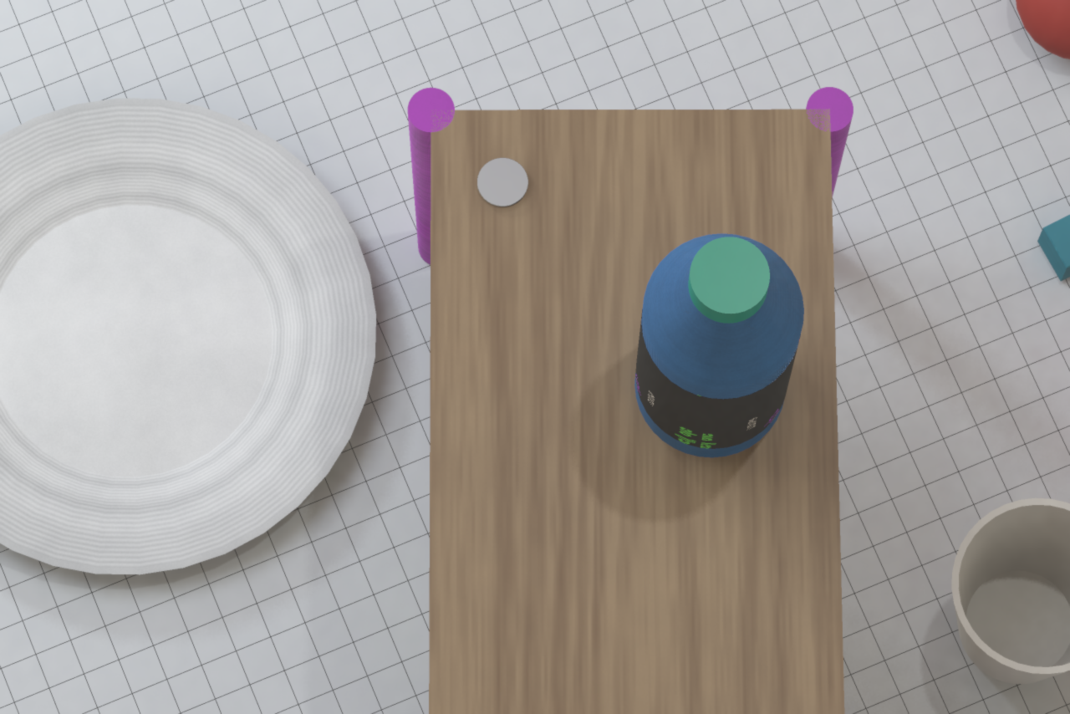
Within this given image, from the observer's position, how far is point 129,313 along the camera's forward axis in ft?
6.120

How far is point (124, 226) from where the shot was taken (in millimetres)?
1877

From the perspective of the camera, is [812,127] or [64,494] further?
[64,494]

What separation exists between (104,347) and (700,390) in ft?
1.321

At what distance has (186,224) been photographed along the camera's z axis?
1877 millimetres

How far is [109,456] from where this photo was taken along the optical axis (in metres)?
1.847

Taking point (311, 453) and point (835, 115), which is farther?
point (311, 453)

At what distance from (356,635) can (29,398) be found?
187 mm

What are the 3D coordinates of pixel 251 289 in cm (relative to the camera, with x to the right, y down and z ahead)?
(-13.1, -3.1, 186.9)

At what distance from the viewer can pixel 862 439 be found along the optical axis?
185.5 cm

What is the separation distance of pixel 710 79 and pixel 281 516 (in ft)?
0.958

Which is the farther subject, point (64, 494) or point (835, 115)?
point (64, 494)

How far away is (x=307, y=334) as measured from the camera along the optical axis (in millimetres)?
1857

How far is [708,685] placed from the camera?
1.627 m

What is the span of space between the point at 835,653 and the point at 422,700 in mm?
259

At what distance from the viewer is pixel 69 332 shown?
1863 millimetres

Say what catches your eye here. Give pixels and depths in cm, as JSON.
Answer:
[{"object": "coin", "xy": [502, 182], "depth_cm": 168.1}, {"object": "plate", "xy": [168, 335], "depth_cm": 186.3}]

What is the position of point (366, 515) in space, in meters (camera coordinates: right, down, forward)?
(-0.077, 0.072, 1.845)
